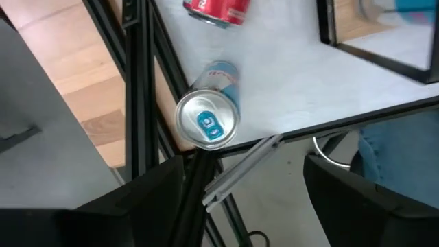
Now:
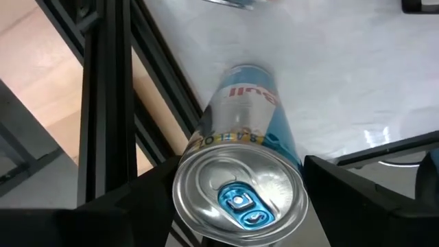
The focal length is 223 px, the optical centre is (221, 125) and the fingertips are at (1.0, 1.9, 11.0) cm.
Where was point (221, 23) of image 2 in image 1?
[209, 36]
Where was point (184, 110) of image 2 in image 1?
[177, 86]
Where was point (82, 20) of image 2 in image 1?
[127, 22]
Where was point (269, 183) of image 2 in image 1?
[226, 116]
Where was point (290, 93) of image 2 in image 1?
[249, 85]
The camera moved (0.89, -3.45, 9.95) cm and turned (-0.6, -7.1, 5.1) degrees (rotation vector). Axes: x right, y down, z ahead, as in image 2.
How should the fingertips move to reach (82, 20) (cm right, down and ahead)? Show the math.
In image 1: (127, 22)
Lens distortion: small
Without the rotation = (127, 22) rotated by (0.6, 7.1, -5.1) degrees = (149, 31)
Parallax in x = 149 − 82 = 67 px
Pixels from centre = 149 − 221 = -72 px
Depth = (focal length × move right − pixels from centre × move ahead) / parallax = (223 × 0.89 − (-72) × 9.95) / 67 = (198.47 − (-716.4)) / 67 = 914.87 / 67 = 13.7 cm
Right of the camera ≈ -8.7 cm
Down from the camera ≈ -6.5 cm
From the fingertips = (right, down, depth) − fingertips = (-8.7, -6.5, 13.7) − (1.0, 1.9, 11.0) = (-9.7, -8.4, 2.7) cm
Is that point where the fingertips would close? no
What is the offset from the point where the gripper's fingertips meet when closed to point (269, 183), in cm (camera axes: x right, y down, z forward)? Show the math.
In image 1: (226, 116)
Lens distortion: small
Without the rotation = (226, 116) rotated by (0.6, 7.1, -5.1) degrees = (253, 112)
Parallax in y = 112 − 183 = -71 px
Pixels from centre = 112 − 125 = -13 px
Depth = (focal length × move down − pixels from centre × move ahead) / parallax = (223 × (-3.45) − (-13) × 9.95) / (-71) = (-769.35 − (-129.35)) / (-71) = -640 / (-71) = 9.0 cm
Right of the camera = (x − centre x) × depth / focal length = (269 − 221) × 9.0 / 223 = 1.9 cm
Down from the camera = (y − centre y) × depth / focal length = (183 − 125) × 9.0 / 223 = 2.3 cm
From the fingertips = (right, down, depth) − fingertips = (1.9, 2.3, 9.0) − (1.0, 1.9, 11.0) = (0.9, 0.4, -2.0) cm
Is that point where the fingertips would close? yes
